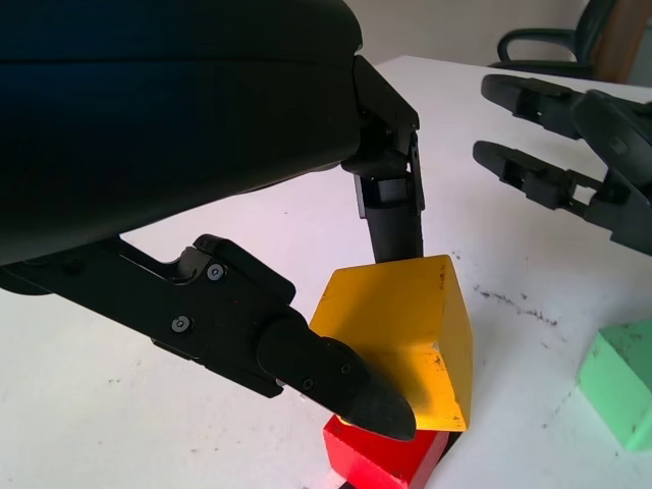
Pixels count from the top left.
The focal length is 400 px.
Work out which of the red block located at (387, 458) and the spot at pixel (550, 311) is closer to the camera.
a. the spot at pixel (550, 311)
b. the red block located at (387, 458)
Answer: b
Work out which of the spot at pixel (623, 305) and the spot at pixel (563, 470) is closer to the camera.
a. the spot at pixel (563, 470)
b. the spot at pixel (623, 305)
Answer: a
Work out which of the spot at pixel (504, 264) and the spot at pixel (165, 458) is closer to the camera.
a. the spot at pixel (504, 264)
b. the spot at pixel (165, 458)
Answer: b
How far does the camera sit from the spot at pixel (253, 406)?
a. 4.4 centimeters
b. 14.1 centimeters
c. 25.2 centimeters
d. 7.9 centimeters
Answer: c
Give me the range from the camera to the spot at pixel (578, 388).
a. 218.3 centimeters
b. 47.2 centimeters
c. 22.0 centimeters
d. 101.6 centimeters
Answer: c
